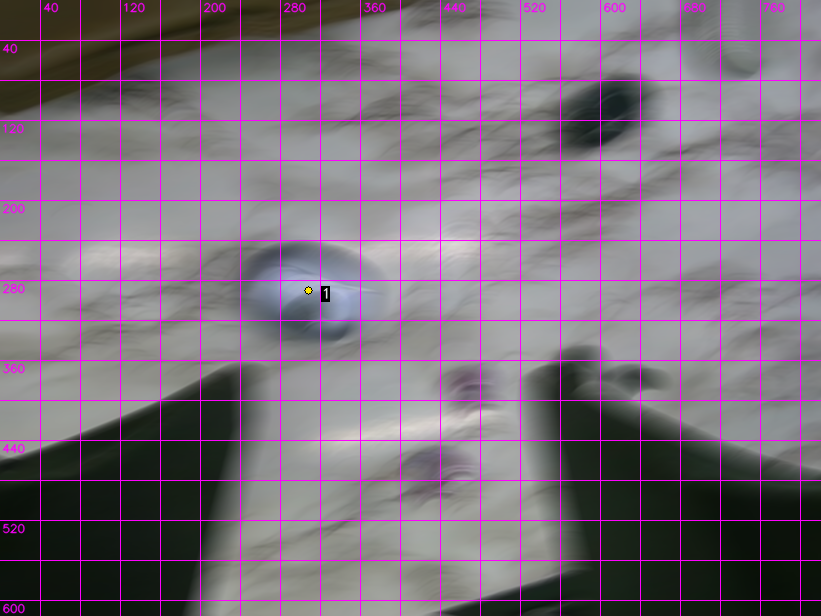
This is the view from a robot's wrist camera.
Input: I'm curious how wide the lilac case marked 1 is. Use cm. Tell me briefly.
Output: 6.2 cm, roughly.
